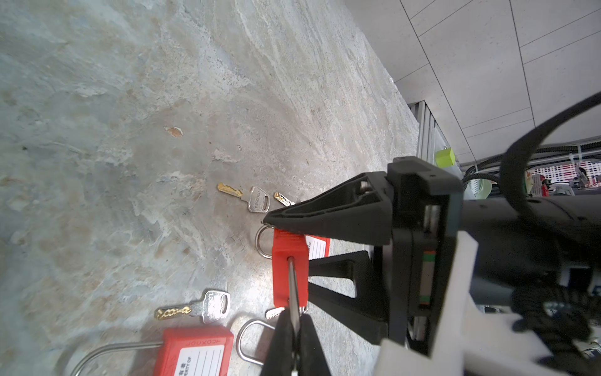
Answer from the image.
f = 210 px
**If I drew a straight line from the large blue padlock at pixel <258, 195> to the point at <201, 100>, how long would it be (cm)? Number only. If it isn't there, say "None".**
None

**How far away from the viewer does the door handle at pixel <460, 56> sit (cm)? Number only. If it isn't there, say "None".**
None

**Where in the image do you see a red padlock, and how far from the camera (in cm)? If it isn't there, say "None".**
<281, 276>, 12.1 cm

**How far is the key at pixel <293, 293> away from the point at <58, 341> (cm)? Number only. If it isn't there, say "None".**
13.7

